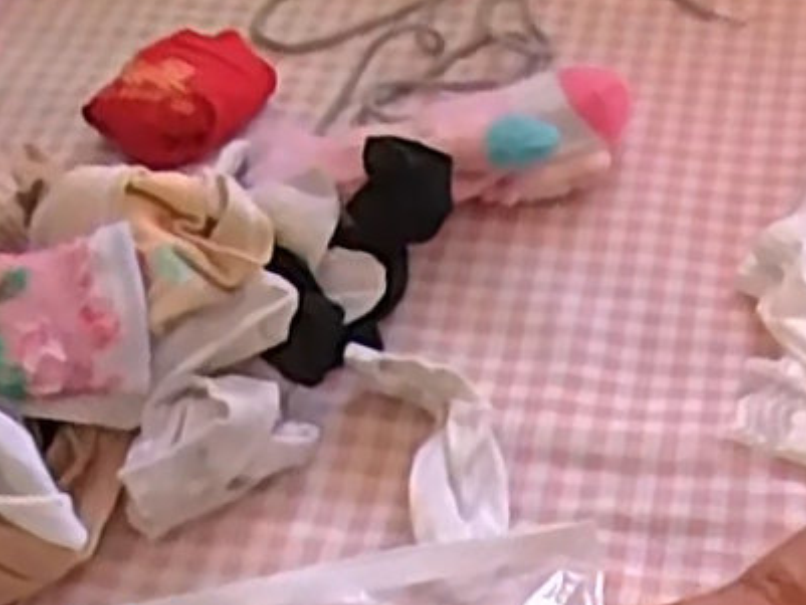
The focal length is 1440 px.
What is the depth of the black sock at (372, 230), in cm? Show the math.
Edge pixels: (411, 140), (282, 379)
Real size ≈ 12.6 cm
Size in the image = sqrt((411 - 282)^2 + (379 - 140)^2) = 272 px
Depth = focal length * real size / size in the image = 1440 * 12.6 / 272 = 66.7 cm
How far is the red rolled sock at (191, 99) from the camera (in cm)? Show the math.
Edge pixels: (122, 159), (245, 38)
Real size ≈ 9.3 cm
Size in the image = sqrt((245 - 122)^2 + (159 - 38)^2) = 173 px
Depth = focal length * real size / size in the image = 1440 * 9.3 / 173 = 77.4 cm
